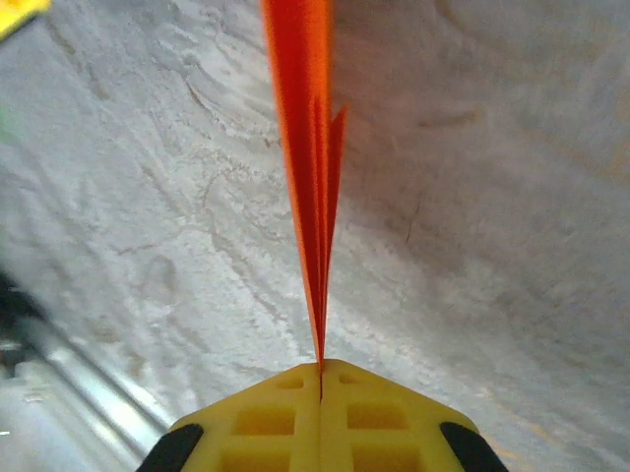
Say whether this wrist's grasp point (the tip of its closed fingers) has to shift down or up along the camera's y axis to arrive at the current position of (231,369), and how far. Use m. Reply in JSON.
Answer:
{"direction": "down", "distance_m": 0.035}

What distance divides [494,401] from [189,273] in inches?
6.39

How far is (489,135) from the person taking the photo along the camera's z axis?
5.35 inches

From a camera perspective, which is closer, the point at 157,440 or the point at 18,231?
the point at 157,440

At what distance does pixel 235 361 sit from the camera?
0.201m

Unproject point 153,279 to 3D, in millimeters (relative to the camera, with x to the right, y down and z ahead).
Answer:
(-100, 26, 234)

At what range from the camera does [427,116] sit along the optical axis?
14.7cm

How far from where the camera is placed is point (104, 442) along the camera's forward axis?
26.5 centimetres

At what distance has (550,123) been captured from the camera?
0.414 feet

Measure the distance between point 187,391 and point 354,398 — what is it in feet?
0.592

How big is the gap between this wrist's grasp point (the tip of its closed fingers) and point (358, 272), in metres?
0.075

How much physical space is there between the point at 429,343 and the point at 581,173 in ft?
0.260

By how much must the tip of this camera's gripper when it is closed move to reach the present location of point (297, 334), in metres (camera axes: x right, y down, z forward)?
(-0.010, 0.011, 0.088)

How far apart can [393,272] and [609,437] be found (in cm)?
8.6

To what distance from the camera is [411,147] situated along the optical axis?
0.493ft

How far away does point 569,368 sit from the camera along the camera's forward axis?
12.6cm

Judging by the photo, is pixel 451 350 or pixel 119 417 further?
pixel 119 417

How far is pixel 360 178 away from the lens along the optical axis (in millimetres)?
162

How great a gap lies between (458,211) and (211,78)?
0.478 ft

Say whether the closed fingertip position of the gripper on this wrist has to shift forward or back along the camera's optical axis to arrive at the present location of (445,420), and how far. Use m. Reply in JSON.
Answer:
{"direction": "back", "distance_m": 0.029}

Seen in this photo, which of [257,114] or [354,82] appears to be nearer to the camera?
[354,82]

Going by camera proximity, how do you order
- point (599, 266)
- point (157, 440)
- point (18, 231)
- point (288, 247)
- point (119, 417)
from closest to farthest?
point (599, 266)
point (288, 247)
point (157, 440)
point (119, 417)
point (18, 231)

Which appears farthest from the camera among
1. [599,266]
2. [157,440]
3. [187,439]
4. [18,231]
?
[18,231]

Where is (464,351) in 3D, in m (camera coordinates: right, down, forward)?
(0.055, 0.043, 0.143)

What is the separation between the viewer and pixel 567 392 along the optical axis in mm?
126

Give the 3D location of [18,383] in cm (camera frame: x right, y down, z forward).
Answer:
(-26.0, 12.9, 33.2)

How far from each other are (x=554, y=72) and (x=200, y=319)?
0.642 ft
